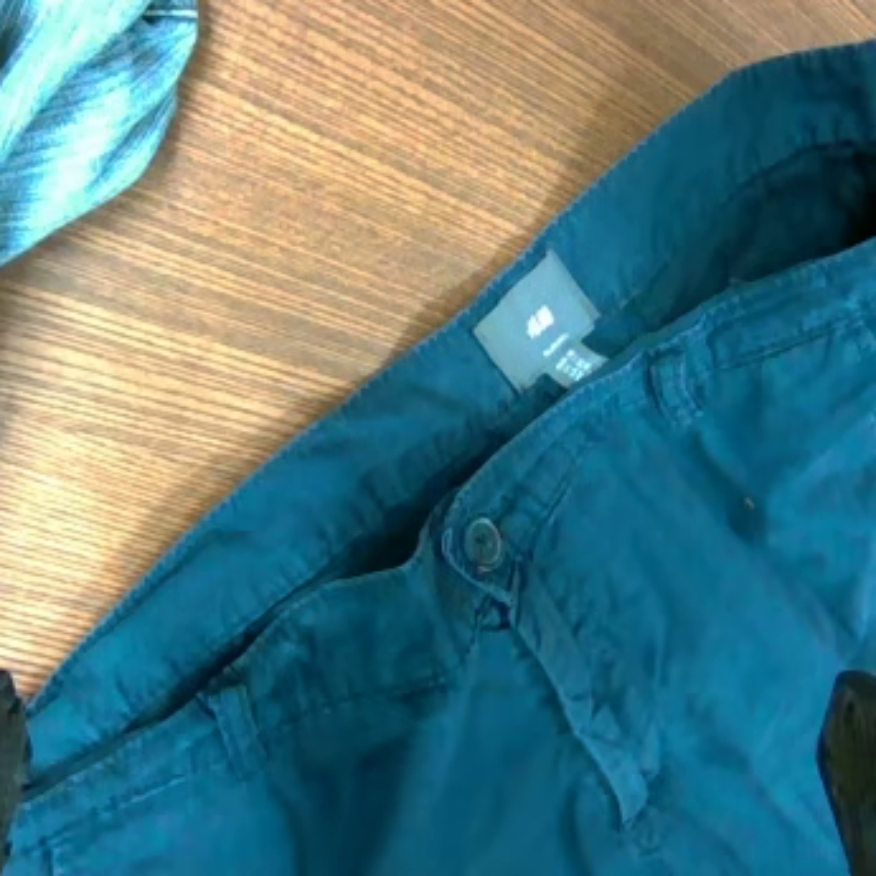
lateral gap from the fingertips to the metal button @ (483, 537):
Right 1.6 centimeters
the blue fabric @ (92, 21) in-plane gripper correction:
Left 7.2 centimeters, then up 7.2 centimeters
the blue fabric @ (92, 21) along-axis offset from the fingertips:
12.3 centimeters
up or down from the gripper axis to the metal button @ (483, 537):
Down
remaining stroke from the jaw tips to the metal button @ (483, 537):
13.5 centimeters
